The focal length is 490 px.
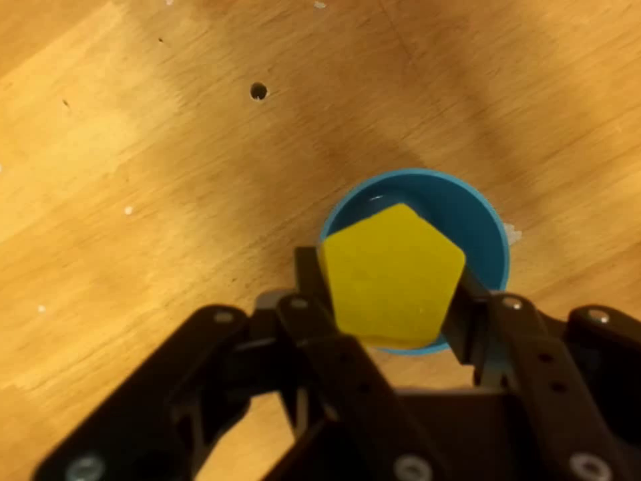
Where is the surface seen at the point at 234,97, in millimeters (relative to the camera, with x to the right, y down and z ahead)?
(-50, -83, 283)

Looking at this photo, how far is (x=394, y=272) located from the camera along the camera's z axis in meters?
0.14

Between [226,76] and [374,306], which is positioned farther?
[226,76]

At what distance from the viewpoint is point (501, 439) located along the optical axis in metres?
0.09

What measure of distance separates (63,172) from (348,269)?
0.739 ft

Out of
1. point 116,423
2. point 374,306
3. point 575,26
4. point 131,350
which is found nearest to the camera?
point 116,423

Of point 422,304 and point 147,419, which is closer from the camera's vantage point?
point 147,419

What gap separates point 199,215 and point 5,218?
122 millimetres

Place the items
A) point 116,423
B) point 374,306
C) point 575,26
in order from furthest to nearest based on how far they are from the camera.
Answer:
point 575,26 → point 374,306 → point 116,423

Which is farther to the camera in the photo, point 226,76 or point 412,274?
point 226,76

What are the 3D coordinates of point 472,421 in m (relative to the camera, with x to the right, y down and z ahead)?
(0.027, 0.033, 0.090)

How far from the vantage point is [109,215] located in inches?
11.51

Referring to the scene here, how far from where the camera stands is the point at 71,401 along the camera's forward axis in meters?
0.31

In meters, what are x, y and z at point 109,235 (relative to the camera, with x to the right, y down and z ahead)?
(-0.129, -0.003, 0.294)

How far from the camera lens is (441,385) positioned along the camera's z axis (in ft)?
0.99

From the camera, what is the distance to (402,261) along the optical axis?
146mm

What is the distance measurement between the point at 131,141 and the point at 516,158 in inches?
8.80

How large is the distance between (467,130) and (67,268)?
0.25 m

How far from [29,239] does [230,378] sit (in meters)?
0.24

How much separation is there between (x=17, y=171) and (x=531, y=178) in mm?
305

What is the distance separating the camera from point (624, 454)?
7.8cm

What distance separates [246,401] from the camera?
0.392ft

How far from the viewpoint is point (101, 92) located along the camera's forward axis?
28.3 centimetres
